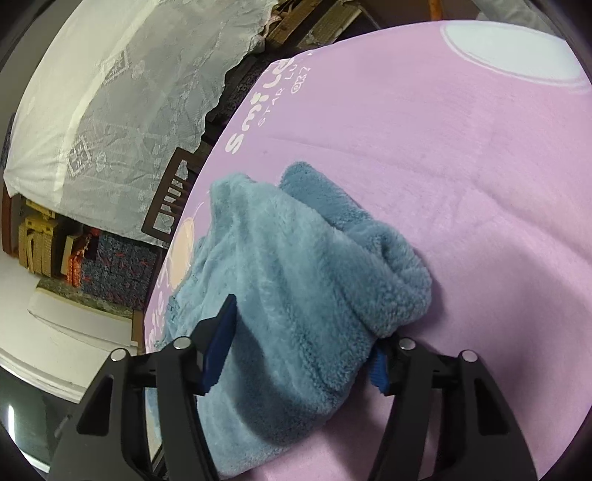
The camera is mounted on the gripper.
Which object, the spot at 315,266 or pixel 414,194, has more distance to the camera? pixel 414,194
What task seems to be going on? The gripper seems to be grasping a fuzzy blue cloth to pick it up or rearrange it.
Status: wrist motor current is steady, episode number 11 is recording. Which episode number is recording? Episode number 11 is recording.
Is it the case that pixel 418,278 is closer to the camera than pixel 248,307? Reply YES or NO. YES
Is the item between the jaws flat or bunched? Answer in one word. Bunched
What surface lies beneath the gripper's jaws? A lavender sheet with white lettering lies beneath the jaws.
